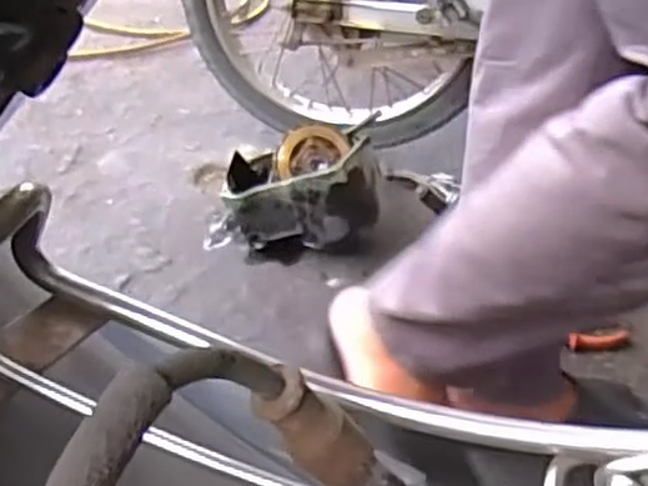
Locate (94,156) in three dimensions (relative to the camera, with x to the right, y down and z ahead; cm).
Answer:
(-41.2, -15.5, 146.8)

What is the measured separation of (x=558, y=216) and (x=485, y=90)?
0.20 metres

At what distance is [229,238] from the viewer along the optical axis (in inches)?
50.21

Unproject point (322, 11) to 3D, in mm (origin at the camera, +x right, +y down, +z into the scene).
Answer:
(-2, -350, 1233)

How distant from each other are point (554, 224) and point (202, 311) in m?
0.60

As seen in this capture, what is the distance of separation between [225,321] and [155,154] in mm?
504

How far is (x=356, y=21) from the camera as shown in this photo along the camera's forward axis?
123.7cm

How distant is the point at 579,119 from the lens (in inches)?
23.44

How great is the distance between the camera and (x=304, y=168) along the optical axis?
46.32 inches

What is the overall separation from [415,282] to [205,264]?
0.52 metres

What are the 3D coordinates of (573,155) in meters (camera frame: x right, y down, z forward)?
(0.180, -0.063, 0.595)

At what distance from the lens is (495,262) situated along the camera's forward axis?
66.8 cm

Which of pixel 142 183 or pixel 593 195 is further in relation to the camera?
pixel 142 183

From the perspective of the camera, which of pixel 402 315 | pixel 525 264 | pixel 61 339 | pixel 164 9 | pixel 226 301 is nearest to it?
pixel 61 339

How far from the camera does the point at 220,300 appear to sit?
113.0 centimetres

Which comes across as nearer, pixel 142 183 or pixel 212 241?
pixel 212 241

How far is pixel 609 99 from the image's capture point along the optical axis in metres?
0.58

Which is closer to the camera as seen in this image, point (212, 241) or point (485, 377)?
point (485, 377)

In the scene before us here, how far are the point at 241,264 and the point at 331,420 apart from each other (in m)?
1.03

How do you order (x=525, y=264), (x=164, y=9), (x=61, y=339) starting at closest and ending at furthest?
(x=61, y=339) → (x=525, y=264) → (x=164, y=9)

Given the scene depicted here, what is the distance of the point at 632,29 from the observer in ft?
1.88

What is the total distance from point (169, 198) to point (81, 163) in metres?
0.20

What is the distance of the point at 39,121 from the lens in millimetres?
1536
